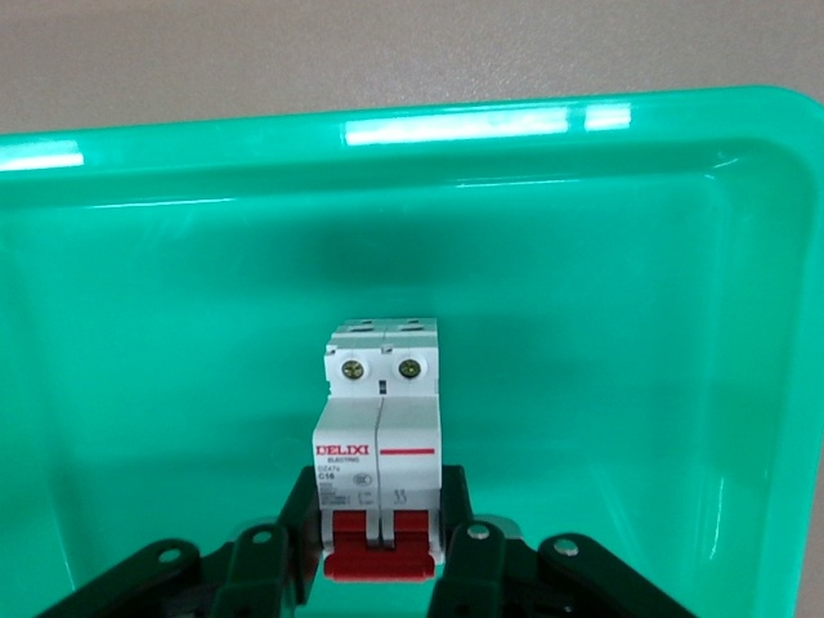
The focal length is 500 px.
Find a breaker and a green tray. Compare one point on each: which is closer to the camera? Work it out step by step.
Breaker: at (376, 440), depth ≈ 13.9 cm
Green tray: at (610, 254), depth ≈ 18.5 cm
Comparison: 13.9 < 18.5
Answer: breaker
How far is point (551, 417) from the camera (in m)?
0.204
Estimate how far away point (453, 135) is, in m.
0.149
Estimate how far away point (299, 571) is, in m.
0.123
